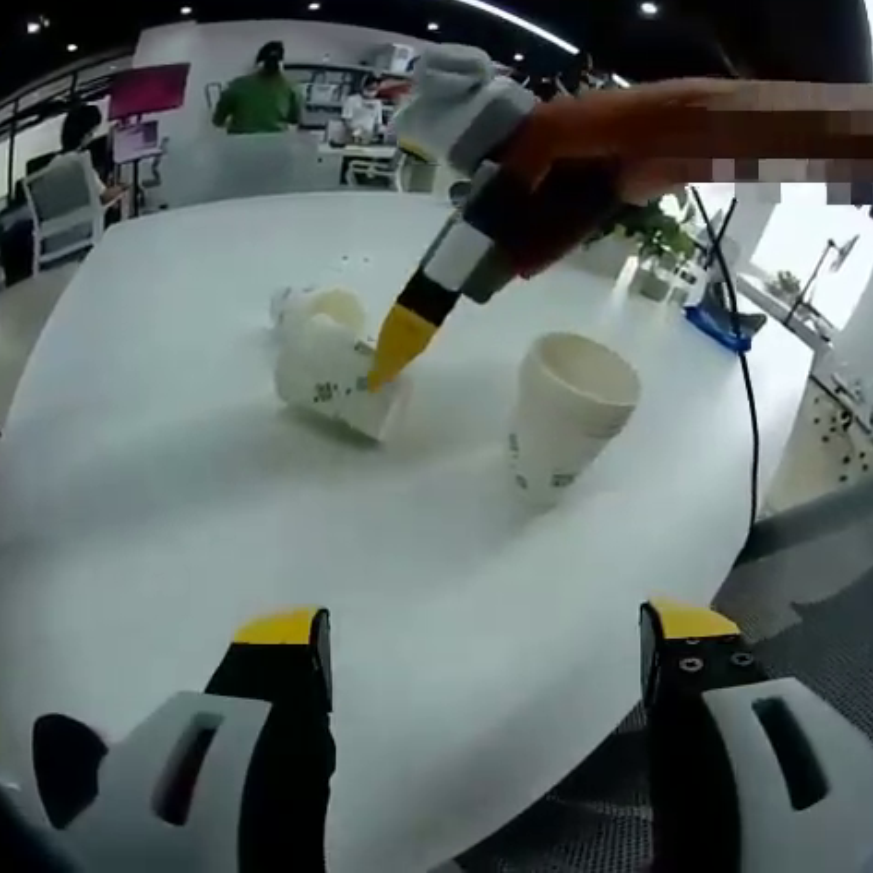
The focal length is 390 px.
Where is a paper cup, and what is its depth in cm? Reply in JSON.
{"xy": [325, 360], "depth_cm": 24.4}
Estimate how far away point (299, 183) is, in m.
0.86
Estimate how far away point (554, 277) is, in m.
0.69
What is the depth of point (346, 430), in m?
0.28
